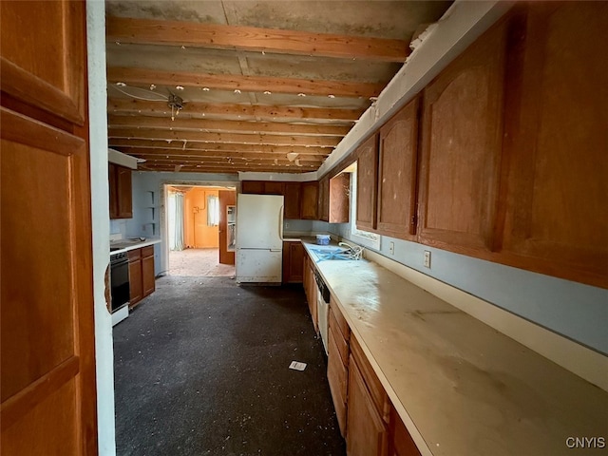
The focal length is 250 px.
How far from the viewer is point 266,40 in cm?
129

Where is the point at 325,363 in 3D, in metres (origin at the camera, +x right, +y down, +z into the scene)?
(0.20, 1.29, 2.38)

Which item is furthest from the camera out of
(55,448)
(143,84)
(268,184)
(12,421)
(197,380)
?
(268,184)

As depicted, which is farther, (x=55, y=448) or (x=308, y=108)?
(x=308, y=108)

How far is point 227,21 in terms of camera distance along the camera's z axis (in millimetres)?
1260

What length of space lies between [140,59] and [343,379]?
7.81 feet

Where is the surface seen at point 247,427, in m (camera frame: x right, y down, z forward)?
(-0.37, 1.31, 1.64)

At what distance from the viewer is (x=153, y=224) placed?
518 centimetres

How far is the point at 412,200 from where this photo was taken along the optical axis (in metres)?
1.31

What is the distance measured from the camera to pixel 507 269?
109 centimetres

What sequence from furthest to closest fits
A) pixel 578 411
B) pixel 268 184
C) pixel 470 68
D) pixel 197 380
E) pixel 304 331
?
pixel 268 184 > pixel 304 331 > pixel 197 380 > pixel 470 68 > pixel 578 411

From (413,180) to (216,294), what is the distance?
12.7 feet

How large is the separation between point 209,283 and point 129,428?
3409 millimetres

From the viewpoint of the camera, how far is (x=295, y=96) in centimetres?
221

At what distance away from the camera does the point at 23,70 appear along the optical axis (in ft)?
1.57

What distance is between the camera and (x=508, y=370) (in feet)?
2.83

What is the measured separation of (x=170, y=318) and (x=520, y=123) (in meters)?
3.83

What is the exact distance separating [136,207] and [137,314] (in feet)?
8.21

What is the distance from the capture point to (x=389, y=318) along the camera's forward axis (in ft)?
4.14

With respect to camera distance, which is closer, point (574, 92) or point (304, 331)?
point (574, 92)

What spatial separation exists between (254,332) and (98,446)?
2264 millimetres

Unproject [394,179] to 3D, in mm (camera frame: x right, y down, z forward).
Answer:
(557, -301, 1532)

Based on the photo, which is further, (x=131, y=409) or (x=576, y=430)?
(x=131, y=409)
